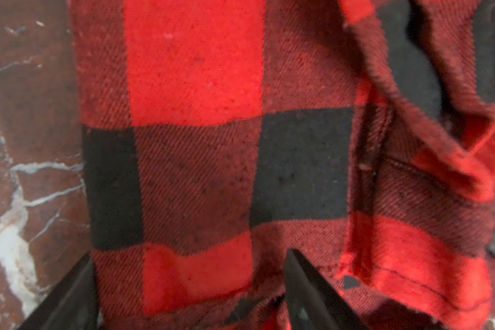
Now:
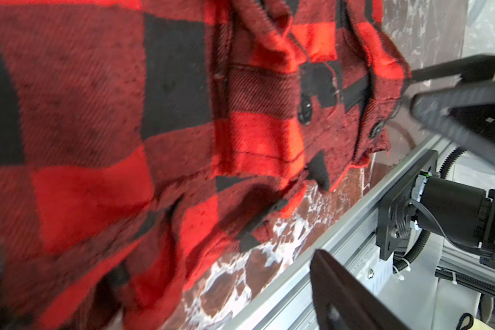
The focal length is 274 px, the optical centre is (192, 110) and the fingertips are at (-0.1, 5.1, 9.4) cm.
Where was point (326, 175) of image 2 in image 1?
out of view
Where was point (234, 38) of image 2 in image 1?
[393, 126]
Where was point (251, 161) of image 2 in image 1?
[398, 285]
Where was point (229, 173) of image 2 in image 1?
[363, 282]
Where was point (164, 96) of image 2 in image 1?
[280, 188]
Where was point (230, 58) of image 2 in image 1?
[383, 149]
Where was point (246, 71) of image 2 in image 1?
[406, 171]
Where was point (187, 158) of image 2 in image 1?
[306, 250]
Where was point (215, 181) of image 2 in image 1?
[343, 280]
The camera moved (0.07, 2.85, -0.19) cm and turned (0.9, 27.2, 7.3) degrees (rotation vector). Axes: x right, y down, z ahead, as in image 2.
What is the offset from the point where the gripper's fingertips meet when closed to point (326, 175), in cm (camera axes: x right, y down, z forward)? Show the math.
In image 1: out of view, so can't triangulate
Estimated depth ≈ 15.4 cm
Right of the camera ≈ 7.6 cm
Down from the camera ≈ 3.5 cm
Offset = (right, down, depth) - fingertips = (7.6, 3.5, 15.4) - (-0.1, 5.1, 9.4) = (7.7, -1.6, 6.0) cm
Would the fingertips close on that exact spot? no
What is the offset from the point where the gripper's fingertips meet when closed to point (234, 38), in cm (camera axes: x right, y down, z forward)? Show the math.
In image 1: (393, 126)
Lens distortion: small
Corrected for the turn = (393, 126) rotated by (-0.9, -27.2, -7.3) degrees = (237, 113)
Shift in y = 113 - 38 = 75 px
Pixels from centre = 113 - 110 = 3 px
Depth = (focal length · move down - pixels from centre · move ahead) / shift = (274 · 2.85 - 3 · (-0.19)) / 75 = (780.9 - (-0.57)) / 75 = 781.47 / 75 = 10.4 cm
Right of the camera ≈ 1.6 cm
Down from the camera ≈ -2.5 cm
Offset = (right, down, depth) - fingertips = (1.6, -2.5, 10.4) - (-0.1, 5.1, 9.4) = (1.7, -7.6, 1.0) cm
Would the fingertips close on that exact spot? no
